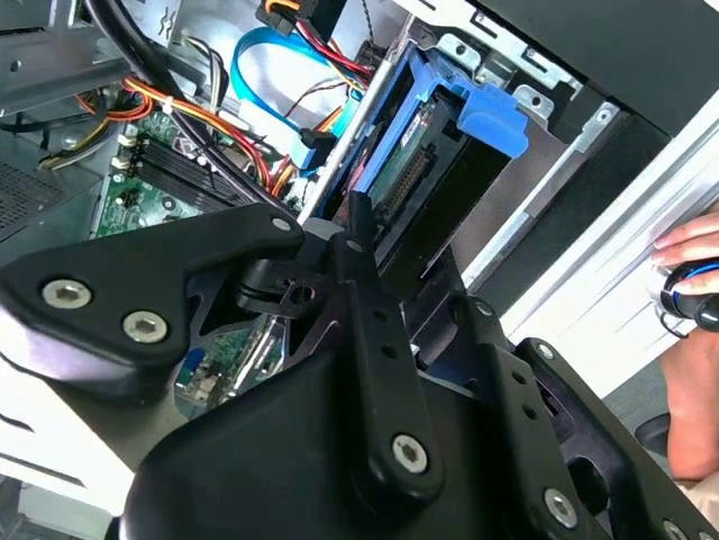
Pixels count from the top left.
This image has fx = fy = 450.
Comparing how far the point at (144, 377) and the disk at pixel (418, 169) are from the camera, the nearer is the point at (144, 377).
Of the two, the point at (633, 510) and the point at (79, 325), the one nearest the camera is the point at (79, 325).
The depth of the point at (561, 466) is 3 inches.
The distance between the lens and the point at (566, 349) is 17 inches.
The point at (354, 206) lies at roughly 6 inches from the camera.
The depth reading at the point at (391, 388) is 3 inches.
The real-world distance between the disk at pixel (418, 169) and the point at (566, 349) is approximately 15 inches.
